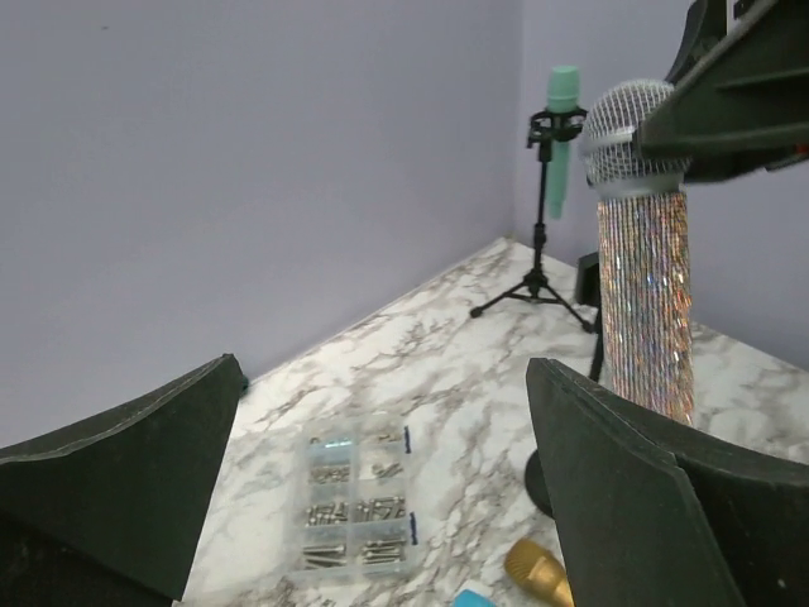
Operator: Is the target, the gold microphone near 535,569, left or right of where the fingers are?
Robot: To grasp the gold microphone near 535,569, the jaws have to slide right.
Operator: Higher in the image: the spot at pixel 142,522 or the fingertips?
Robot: In the image, the fingertips appear higher than the spot at pixel 142,522.
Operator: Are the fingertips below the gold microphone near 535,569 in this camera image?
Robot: No.
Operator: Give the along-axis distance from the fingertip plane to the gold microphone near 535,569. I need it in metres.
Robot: Moving straight along its axis, the tool tip reaches the level of the gold microphone near 535,569 after 0.030 m.
